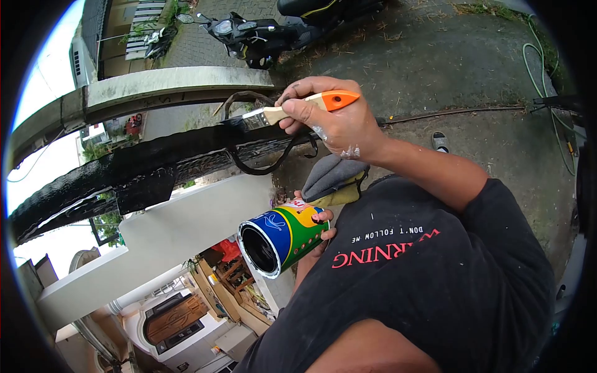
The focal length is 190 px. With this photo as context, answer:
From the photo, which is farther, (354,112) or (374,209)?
(374,209)

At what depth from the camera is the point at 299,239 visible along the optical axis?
0.910 feet

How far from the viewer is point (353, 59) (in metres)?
1.313

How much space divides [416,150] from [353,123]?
9.4cm

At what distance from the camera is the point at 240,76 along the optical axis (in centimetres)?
137.7

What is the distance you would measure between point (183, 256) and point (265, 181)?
3.234 ft

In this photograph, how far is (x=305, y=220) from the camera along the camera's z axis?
29.7cm

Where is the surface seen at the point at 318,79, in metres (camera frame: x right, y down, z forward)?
(0.019, -0.110, 0.167)

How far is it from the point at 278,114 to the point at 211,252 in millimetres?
2360

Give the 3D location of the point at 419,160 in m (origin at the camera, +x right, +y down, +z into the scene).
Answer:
(0.146, -0.036, 0.198)

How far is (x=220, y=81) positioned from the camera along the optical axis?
1.226 meters

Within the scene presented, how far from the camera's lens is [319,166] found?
0.367 m

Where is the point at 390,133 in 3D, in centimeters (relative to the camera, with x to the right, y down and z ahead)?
(64.9, -40.8, 122.0)

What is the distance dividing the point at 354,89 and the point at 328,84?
1.07 inches

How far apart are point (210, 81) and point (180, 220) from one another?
3.522ft

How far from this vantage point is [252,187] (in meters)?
1.645

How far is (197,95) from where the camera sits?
1.201 meters

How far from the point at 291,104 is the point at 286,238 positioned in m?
0.175

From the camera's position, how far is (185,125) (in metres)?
3.901
